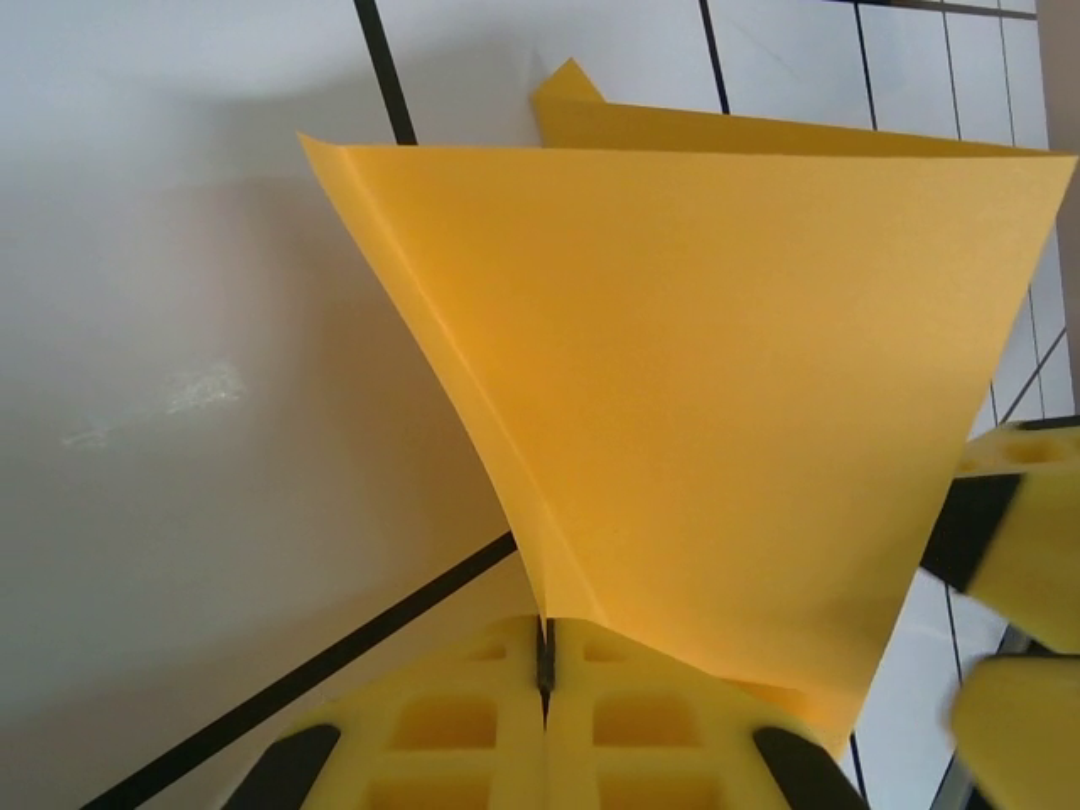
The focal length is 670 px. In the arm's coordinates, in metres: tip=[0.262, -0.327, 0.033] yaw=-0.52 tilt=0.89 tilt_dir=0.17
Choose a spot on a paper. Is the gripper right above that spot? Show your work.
Paper: pixel (711, 336)
Spot straight below the gripper: (448, 621)
Error right in the image ~ 0.006 m
Error up in the image ~ 0.042 m
Image right, in the arm's axes = (cos(yaw), sin(yaw)) = (cos(-0.52), sin(-0.52)) = (0.868, -0.497)
Image up, in the arm's axes = (-sin(yaw), cos(yaw)) = (0.497, 0.868)
Move = error right * image right + error up * image up = 0.006 * (0.868, -0.497) + 0.042 * (0.497, 0.868) = (0.026, 0.033) m
Goal = tip + move = (0.262, -0.327) + (0.026, 0.033) = (0.288, -0.294) m
Length of the move = sqrt(0.026**2 + 0.033**2) = 0.042 m
Lined up (within 0.02 m)? 0.042 >= 0.02, so no
